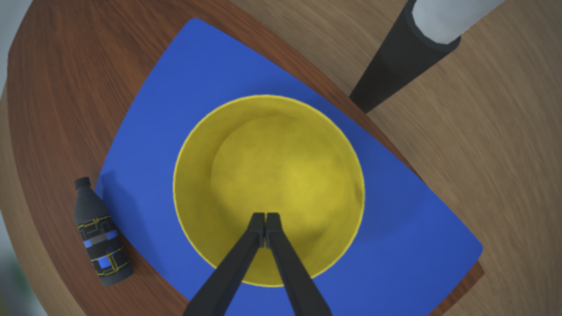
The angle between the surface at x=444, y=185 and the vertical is 90 deg.
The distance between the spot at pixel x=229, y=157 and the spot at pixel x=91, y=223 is 25.3 centimeters.
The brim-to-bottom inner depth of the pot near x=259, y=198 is 7.1 centimeters.
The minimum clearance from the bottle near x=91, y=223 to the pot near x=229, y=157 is 19.2 centimeters.
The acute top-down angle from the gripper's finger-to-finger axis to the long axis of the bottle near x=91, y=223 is 69 deg.
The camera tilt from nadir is 8 deg.
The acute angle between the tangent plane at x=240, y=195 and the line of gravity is 90 deg.
